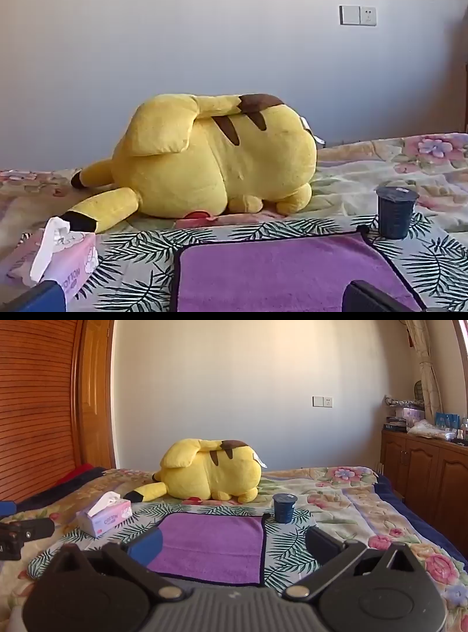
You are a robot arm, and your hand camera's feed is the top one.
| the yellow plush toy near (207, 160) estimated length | 38 cm |
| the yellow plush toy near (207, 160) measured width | 21 cm |
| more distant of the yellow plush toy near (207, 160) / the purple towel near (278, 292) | The yellow plush toy |
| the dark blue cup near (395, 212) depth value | 60 cm |
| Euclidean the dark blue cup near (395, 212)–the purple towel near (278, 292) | 24 cm |
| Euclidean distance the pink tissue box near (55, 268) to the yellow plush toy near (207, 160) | 38 cm |
